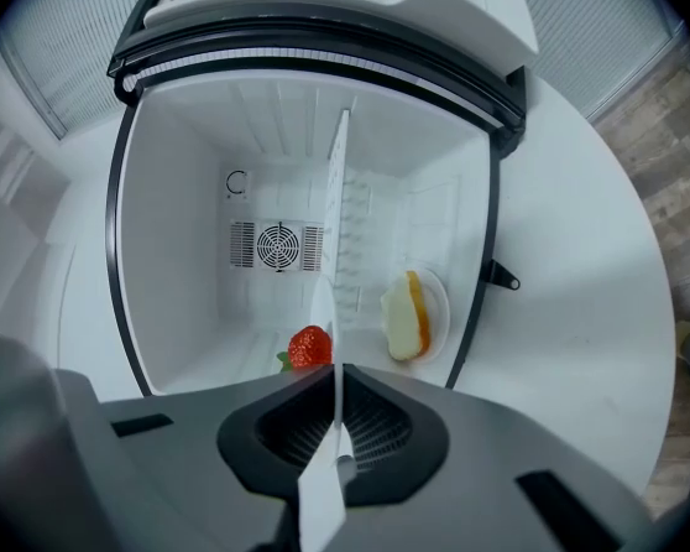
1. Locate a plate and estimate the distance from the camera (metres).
x=438, y=311, 0.25 meters
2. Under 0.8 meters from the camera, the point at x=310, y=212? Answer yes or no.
Yes
